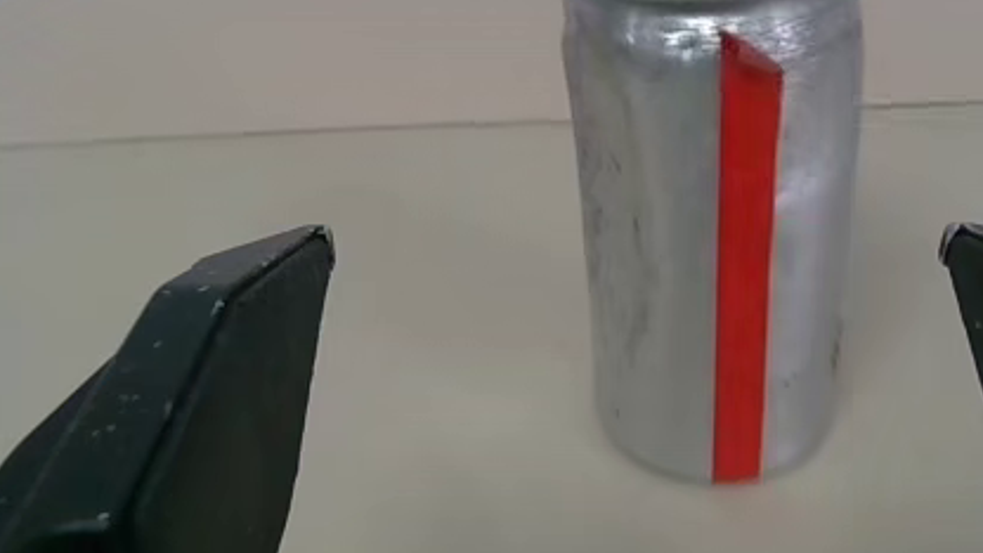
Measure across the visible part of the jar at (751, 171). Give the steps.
True size ~ 4.7 cm
Edge pixels: (577, 171), (854, 171)
Apparent size = 854 - 577 = 277 px
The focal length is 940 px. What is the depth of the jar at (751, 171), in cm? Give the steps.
Distance = focal length * true size / apparent size = 940 * 4.7 / 277 = 15.9 cm
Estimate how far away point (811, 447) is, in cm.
18.6
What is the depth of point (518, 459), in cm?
19.2
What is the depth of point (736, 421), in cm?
17.3
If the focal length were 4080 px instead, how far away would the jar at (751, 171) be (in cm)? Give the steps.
Distance = focal length * true size / apparent size = 4080 * 4.7 / 277 = 69.2 cm
